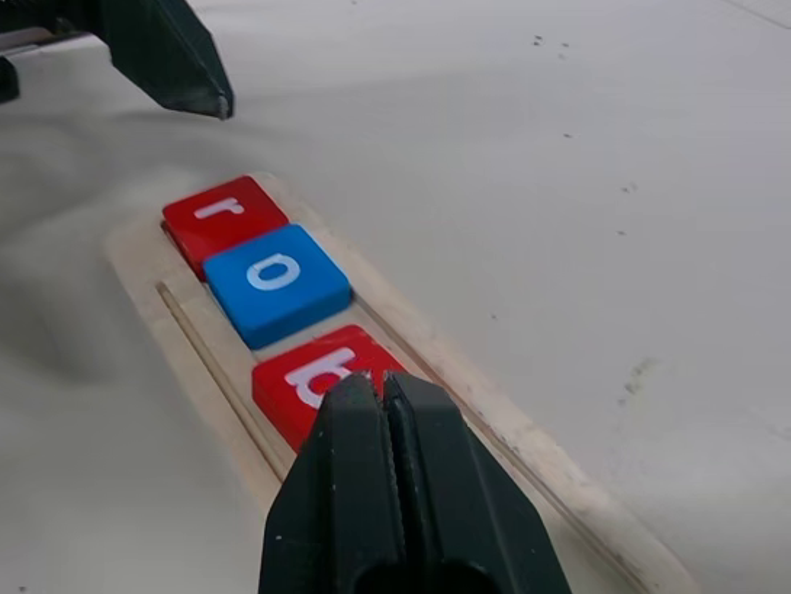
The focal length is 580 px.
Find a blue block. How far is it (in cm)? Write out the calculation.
Location: (277, 283)
Opposite edges: (224, 307), (330, 259)
Apparent size = √((330 - 224)² + (307 - 259)²) = 116 px
Actual size ≈ 3.2 cm
Distance from the camera = focal length × actual size / apparent size = 580 × 3.2 / 116 = 16.0 cm
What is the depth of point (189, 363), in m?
0.146
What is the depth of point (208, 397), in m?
0.138
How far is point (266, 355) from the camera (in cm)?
14.9
